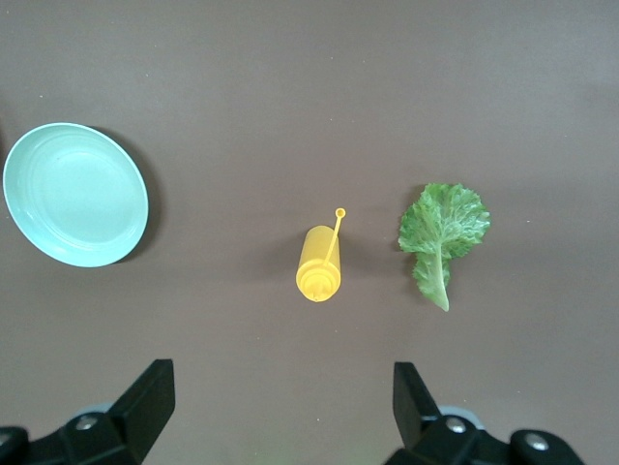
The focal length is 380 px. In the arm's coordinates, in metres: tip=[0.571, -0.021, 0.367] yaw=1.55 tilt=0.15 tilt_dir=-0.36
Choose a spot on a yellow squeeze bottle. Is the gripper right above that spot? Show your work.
Yellow squeeze bottle: at (319, 276)
Going straight down, the gripper lands at: (314, 208)
Offset right in the picture ~ 0.009 m
Offset up in the picture ~ -0.043 m
Picture right, in the arm's axes = (cos(yaw), sin(yaw)) = (cos(1.55), sin(1.55)) = (0.021, 1.000)
Picture up, in the arm's axes = (-sin(yaw), cos(yaw)) = (-1.000, 0.021)
Move = offset right * picture right + offset up * picture up = 0.009 * (0.021, 1.000) + (-0.043) * (-1.000, 0.021) = (0.043, 0.008) m
Goal = tip + move = (0.571, -0.021) + (0.043, 0.008) = (0.614, -0.013) m
Distance to move = sqrt(0.043**2 + 0.008**2) = 0.044 m
Lined up (within 0.02 m)? 0.044 >= 0.02, so no
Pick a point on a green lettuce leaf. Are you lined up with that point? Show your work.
Green lettuce leaf: at (448, 220)
Going straight down, the gripper lands at: (314, 208)
Offset right in the picture ~ 0.179 m
Offset up in the picture ~ -0.013 m
Picture right, in the arm's axes = (cos(yaw), sin(yaw)) = (cos(1.55), sin(1.55)) = (0.021, 1.000)
Picture up, in the arm's axes = (-sin(yaw), cos(yaw)) = (-1.000, 0.021)
Move = offset right * picture right + offset up * picture up = 0.179 * (0.021, 1.000) + (-0.013) * (-1.000, 0.021) = (0.017, 0.179) m
Goal = tip + move = (0.571, -0.021) + (0.017, 0.179) = (0.588, 0.158) m
Distance to move = sqrt(0.017**2 + 0.179**2) = 0.180 m
Lined up (within 0.02 m)? 0.180 >= 0.02, so no
